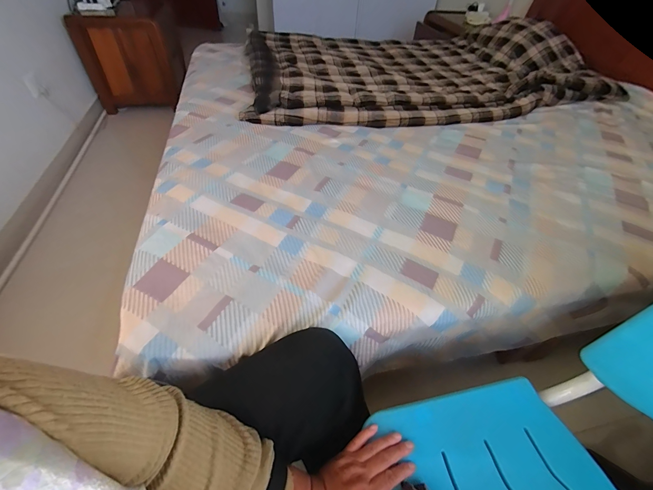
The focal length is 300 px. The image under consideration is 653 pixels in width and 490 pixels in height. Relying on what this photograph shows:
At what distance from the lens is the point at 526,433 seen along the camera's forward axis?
0.449 metres

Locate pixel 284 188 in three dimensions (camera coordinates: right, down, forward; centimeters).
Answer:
(-10.8, -14.3, 77.8)

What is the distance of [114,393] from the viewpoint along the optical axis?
10.20 inches

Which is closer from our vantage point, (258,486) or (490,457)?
(258,486)

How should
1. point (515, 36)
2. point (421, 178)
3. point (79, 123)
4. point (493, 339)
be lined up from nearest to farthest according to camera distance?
point (493, 339) < point (421, 178) < point (515, 36) < point (79, 123)

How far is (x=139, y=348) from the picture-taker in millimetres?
486

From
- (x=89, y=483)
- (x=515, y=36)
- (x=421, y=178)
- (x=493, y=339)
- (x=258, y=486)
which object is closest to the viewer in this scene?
(x=89, y=483)

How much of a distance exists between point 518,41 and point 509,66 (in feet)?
0.452

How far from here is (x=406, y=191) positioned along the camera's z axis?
0.801 m

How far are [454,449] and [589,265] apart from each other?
501mm

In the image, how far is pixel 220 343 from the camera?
0.499m

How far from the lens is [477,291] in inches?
23.36

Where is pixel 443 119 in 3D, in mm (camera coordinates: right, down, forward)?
(412, -439, 1070)

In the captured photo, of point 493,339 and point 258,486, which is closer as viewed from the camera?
point 258,486

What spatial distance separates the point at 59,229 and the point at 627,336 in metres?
1.651

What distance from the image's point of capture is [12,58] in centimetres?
120.8

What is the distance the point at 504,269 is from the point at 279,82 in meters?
0.940

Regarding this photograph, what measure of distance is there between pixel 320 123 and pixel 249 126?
234 millimetres

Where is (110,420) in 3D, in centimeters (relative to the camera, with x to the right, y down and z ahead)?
(-16.5, 13.4, 23.3)

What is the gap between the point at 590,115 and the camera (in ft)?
3.854

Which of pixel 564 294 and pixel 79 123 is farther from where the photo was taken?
pixel 79 123

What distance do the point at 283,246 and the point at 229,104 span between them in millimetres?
733

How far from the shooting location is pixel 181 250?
24.19 inches
